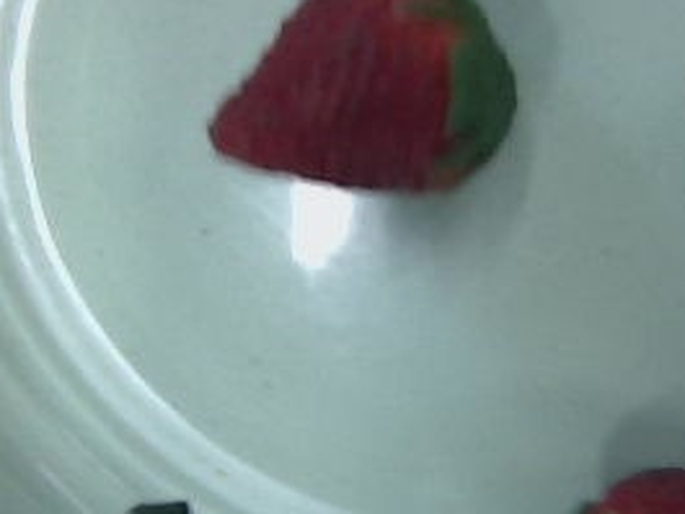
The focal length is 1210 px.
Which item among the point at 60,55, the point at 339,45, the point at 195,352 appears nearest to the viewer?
the point at 339,45

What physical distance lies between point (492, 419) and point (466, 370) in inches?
0.39

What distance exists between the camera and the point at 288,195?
0.185m

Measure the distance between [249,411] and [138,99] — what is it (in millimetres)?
57

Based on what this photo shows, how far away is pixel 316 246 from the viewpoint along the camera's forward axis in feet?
0.618

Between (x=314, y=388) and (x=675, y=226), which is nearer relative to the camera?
(x=675, y=226)

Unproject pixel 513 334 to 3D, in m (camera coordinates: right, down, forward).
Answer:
(0.027, 0.012, 0.188)

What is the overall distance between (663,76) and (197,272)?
0.079 meters

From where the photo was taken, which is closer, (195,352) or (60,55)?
(60,55)

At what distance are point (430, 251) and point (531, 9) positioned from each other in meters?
0.041

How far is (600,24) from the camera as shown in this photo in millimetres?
162

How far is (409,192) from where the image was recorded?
16.7 cm

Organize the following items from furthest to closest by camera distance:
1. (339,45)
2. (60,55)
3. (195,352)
(195,352) > (60,55) > (339,45)

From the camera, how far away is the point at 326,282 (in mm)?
191

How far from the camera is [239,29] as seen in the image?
0.174 m

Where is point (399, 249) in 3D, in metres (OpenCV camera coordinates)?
(0.009, -0.001, 0.185)

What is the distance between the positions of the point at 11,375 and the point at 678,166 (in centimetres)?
11.5

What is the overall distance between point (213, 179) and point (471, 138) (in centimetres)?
4.5

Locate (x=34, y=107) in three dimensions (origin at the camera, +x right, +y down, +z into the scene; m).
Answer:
(-0.046, -0.023, 0.187)

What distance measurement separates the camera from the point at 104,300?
0.201 metres

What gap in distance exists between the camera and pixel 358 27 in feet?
0.509

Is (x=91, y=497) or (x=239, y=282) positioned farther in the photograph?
(x=91, y=497)

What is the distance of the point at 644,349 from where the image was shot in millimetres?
183
